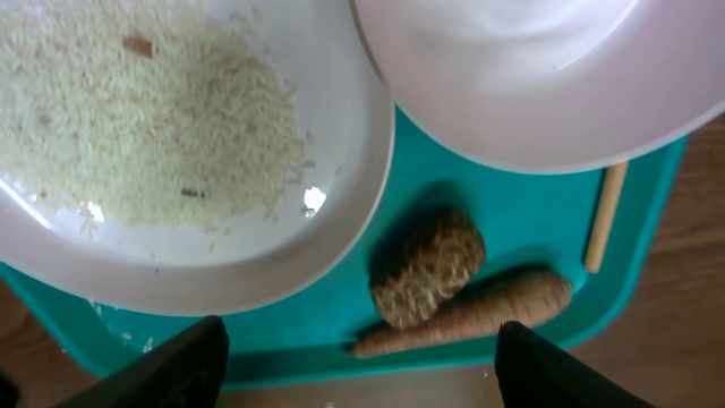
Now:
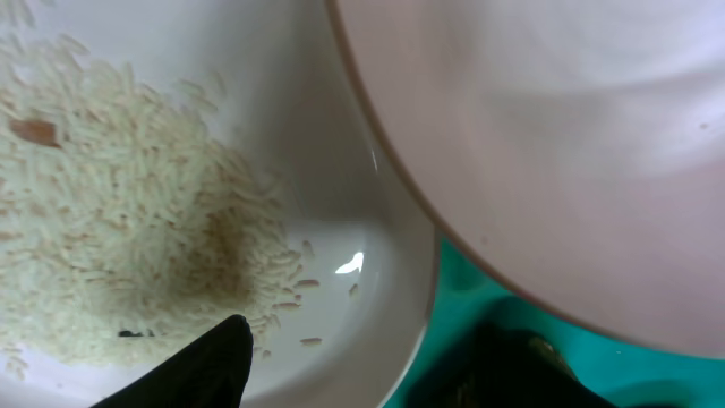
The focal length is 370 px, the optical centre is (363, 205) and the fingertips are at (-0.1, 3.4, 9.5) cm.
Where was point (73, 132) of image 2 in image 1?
[161, 47]
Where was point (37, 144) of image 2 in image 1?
[137, 54]
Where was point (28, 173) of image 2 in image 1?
[130, 74]
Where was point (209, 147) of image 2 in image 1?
[250, 62]
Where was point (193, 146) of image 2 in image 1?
[240, 61]
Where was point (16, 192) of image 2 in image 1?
[120, 87]
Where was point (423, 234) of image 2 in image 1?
[384, 113]
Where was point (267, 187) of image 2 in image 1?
[286, 94]
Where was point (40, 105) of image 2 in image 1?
[140, 28]
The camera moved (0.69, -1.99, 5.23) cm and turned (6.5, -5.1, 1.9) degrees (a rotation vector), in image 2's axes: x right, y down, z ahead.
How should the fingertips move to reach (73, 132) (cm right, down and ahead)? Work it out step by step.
In image 1: (161, 47)
Lens distortion: small
With the camera's turn undone = (161, 47) rotated by (-6.5, 5.1, -1.9) degrees = (205, 106)
Parallax in x = 205 − 73 = 132 px
Pixels from centre = 205 − 363 = -158 px
Depth = (focal length × move right − pixels from centre × move ahead) / parallax = (370 × 0.69 − (-158) × 5.23) / 132 = (255.3 − (-826.34)) / 132 = 1081.64 / 132 = 8.2 cm
Right of the camera = (x − centre x) × depth / focal length = (73 − 363) × 8.2 / 370 = -6.4 cm
Down from the camera = (y − centre y) × depth / focal length = (132 − 205) × 8.2 / 370 = -1.6 cm
Offset = (right, down, depth) − fingertips = (-6.4, -1.6, 8.2) − (-0.1, 3.4, 9.5) = (-6.3, -5.0, -1.3) cm
If I closed now, would that point be between the fingertips? no
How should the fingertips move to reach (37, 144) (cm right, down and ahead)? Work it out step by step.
In image 1: (137, 54)
Lens distortion: small
With the camera's turn undone = (137, 54) rotated by (-6.5, 5.1, -1.9) degrees = (183, 113)
Parallax in x = 183 − 37 = 146 px
Pixels from centre = 183 − 363 = -180 px
Depth = (focal length × move right − pixels from centre × move ahead) / parallax = (370 × 0.69 − (-180) × 5.23) / 146 = (255.3 − (-941.4)) / 146 = 1196.7 / 146 = 8.2 cm
Right of the camera ≈ -7.4 cm
Down from the camera ≈ -1.4 cm
Offset = (right, down, depth) − fingertips = (-7.4, -1.4, 8.2) − (-0.1, 3.4, 9.5) = (-7.3, -4.8, -1.3) cm
If I closed now, would that point be between the fingertips? no
